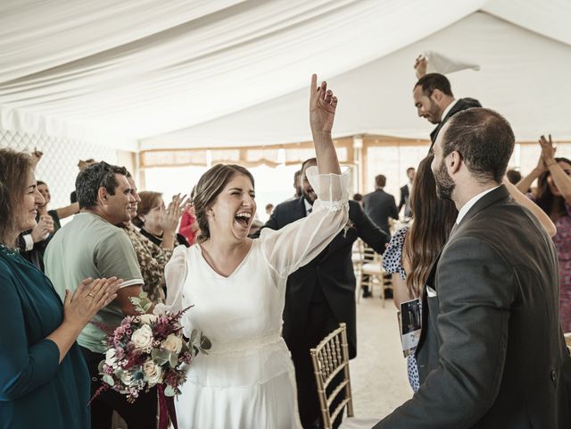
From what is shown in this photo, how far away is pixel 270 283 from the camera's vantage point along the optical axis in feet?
5.20

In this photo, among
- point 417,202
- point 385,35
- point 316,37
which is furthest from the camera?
point 385,35

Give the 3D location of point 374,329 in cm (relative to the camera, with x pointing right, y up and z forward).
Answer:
(104, -134, 541)

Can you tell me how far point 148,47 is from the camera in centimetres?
394

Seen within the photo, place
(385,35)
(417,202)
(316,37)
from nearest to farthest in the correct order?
(417,202) < (316,37) < (385,35)

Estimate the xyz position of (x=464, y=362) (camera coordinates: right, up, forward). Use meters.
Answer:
(0.37, -0.31, 0.96)

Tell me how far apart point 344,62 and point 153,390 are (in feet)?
22.9

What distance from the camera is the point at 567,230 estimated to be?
9.69ft

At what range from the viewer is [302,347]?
9.37 ft

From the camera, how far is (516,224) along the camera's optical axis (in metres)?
1.06

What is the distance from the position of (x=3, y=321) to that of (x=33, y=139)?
202 inches

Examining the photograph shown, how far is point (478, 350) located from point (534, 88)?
922 centimetres

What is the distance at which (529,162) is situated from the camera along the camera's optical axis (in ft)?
30.4

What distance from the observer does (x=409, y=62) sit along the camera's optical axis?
887 cm

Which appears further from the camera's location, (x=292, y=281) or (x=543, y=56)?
(x=543, y=56)

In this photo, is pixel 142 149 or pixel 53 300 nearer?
pixel 53 300

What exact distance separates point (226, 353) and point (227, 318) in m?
0.12

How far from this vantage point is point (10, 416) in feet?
4.27

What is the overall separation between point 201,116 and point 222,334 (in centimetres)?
755

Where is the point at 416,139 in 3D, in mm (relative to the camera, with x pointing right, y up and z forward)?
(2640, 1505, 9344)

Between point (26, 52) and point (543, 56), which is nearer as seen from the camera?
point (26, 52)

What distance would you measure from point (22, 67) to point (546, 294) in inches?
149

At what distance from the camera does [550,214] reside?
119 inches
